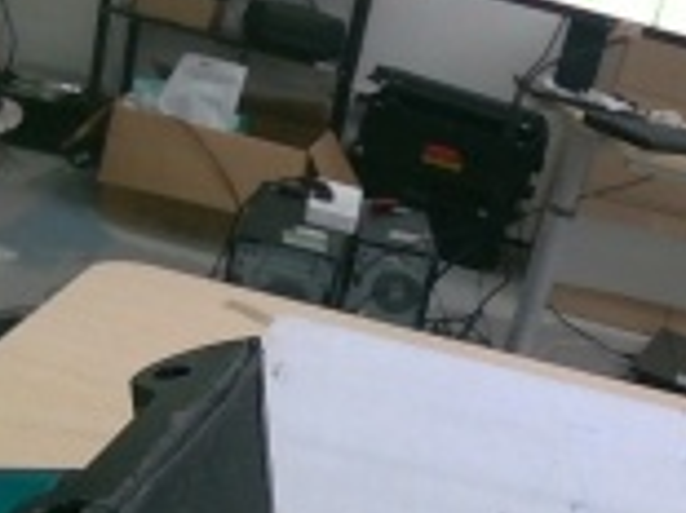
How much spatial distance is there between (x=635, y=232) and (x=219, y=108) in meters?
1.179

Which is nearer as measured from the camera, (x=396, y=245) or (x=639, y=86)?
(x=396, y=245)

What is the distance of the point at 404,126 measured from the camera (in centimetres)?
278.2

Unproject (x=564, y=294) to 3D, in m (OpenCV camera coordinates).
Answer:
(0.657, 0.109, 2.799)

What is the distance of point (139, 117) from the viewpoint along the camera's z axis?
8.625 ft

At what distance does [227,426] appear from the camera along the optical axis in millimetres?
90

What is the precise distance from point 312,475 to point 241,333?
15.7cm

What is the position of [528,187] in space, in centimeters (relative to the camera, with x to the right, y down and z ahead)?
(52.7, -19.4, 270.1)

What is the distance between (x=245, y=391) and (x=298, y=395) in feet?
0.904

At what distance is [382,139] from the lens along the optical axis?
2.821 meters

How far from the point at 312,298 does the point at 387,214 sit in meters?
0.414

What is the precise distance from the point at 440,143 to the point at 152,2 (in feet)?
3.260

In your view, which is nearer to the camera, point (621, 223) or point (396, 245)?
point (396, 245)

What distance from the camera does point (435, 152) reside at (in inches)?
108.85

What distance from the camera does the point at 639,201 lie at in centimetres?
266.4

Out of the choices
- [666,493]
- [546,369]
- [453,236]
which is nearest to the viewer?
[666,493]

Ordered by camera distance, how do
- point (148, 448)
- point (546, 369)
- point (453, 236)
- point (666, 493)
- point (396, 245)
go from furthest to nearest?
point (453, 236)
point (396, 245)
point (546, 369)
point (666, 493)
point (148, 448)

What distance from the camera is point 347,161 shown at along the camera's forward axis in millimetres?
2873

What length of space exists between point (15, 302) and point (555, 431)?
1837mm

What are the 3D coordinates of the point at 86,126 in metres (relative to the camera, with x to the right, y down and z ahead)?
(-0.744, -0.379, 3.075)

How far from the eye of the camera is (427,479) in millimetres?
326

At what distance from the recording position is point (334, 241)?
1.608 meters

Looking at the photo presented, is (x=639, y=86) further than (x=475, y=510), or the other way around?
(x=639, y=86)
